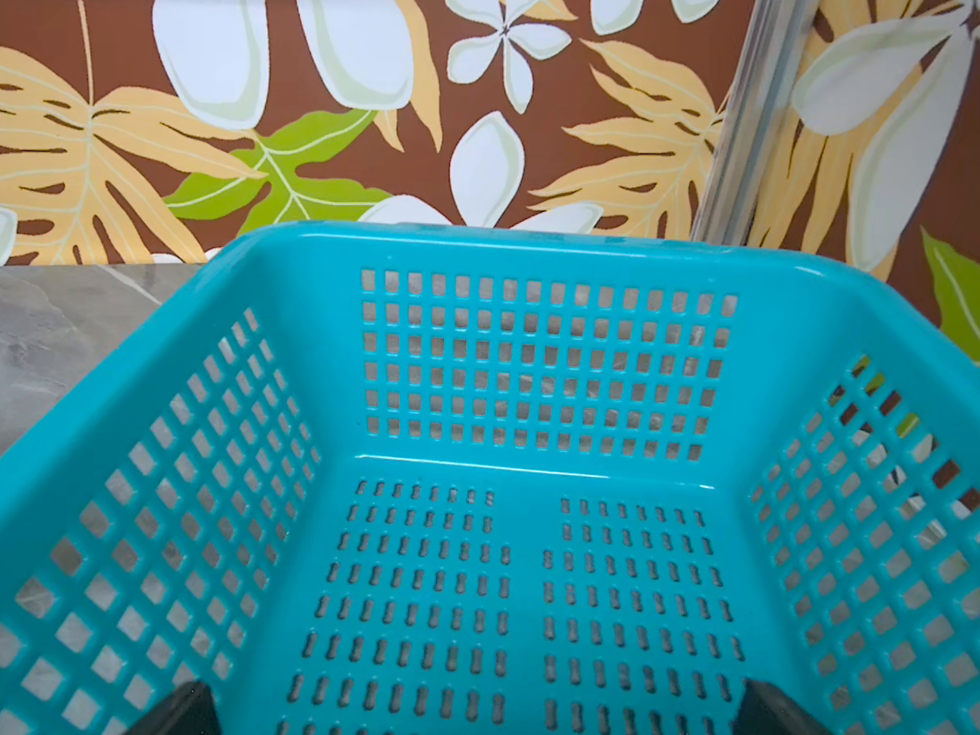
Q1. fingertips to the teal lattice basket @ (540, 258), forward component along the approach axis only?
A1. Approximately 17.1 centimetres.

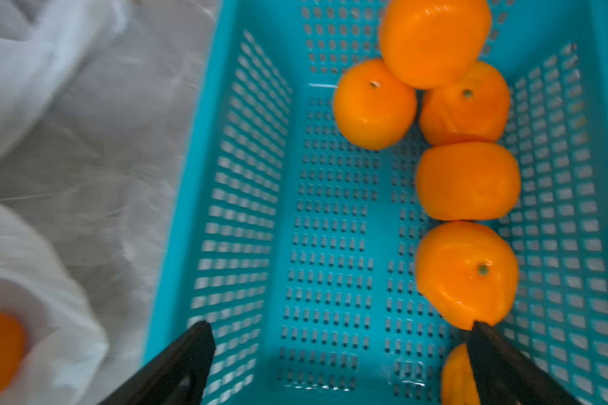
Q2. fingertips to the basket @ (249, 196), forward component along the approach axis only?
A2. Approximately 12.1 centimetres.

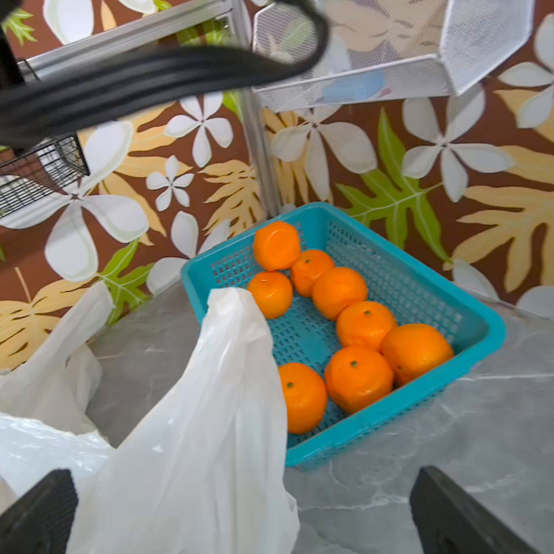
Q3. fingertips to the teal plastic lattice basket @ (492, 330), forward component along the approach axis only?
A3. Approximately 20.9 centimetres.

